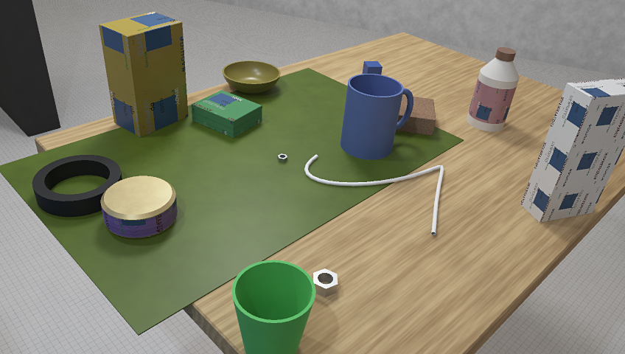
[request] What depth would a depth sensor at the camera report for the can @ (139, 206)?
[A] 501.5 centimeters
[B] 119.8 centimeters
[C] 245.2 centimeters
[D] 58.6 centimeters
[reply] D
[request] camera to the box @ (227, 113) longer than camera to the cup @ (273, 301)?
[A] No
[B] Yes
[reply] B
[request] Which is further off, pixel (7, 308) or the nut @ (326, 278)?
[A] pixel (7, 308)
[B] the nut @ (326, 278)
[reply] A
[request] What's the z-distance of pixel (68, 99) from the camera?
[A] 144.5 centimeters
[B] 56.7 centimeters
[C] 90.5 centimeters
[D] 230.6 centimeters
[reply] D
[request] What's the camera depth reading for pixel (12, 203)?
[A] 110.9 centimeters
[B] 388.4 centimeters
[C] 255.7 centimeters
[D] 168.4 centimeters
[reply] D
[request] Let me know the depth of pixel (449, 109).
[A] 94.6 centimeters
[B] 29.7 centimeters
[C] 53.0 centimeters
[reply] A
